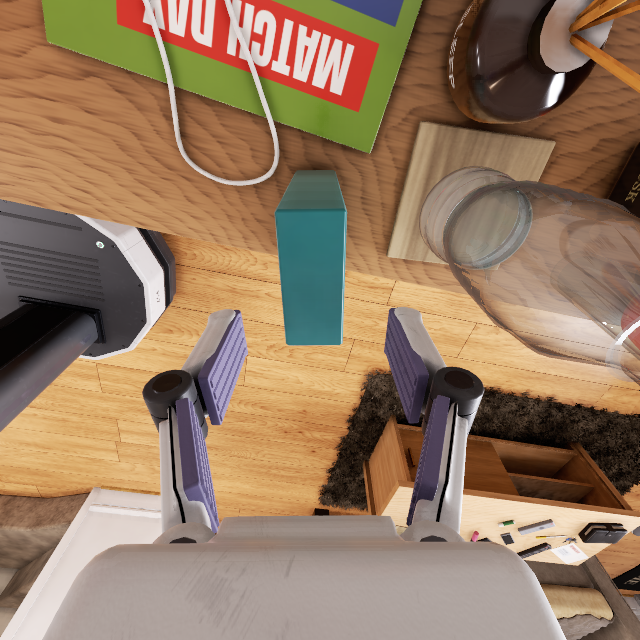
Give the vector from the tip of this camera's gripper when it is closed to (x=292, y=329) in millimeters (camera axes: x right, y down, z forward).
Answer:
(-12, -6, 22)

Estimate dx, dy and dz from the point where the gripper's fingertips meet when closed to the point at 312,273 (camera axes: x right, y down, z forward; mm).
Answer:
(-1, -32, 6)

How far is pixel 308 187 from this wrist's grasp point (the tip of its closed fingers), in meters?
0.089

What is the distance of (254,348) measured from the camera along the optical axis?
54.70 inches

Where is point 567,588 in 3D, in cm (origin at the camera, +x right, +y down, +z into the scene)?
(156.2, 169.5, 197.1)

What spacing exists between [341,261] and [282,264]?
0.026 metres

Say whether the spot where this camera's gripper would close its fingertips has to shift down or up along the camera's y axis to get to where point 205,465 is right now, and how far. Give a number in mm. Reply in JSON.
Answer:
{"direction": "down", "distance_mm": 30}

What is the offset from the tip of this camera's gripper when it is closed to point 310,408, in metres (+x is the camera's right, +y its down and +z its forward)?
(-0.046, 0.441, 1.458)

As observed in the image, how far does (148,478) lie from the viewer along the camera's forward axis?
1931 millimetres

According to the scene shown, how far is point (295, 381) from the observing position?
149.4 centimetres

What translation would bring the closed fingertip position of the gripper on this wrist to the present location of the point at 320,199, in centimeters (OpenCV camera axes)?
(0.2, -6.5, 0.6)

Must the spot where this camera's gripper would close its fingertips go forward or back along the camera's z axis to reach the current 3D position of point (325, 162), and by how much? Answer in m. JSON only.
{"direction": "forward", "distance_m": 0.094}

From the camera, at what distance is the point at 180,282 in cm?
121.8

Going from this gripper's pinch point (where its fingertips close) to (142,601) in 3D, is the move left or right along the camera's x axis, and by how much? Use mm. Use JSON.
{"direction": "left", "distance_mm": 22}

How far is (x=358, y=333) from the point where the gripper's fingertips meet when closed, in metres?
1.221

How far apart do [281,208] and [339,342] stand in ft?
0.235

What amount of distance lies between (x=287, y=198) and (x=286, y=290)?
0.140ft

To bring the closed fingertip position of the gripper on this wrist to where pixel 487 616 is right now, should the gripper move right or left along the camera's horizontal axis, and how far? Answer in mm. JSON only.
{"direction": "right", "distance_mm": 24}

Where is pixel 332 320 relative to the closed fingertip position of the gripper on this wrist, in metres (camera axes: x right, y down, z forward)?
(0.008, -0.010, 0.019)

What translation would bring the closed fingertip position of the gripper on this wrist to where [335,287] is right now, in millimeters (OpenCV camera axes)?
(9, -26, 9)
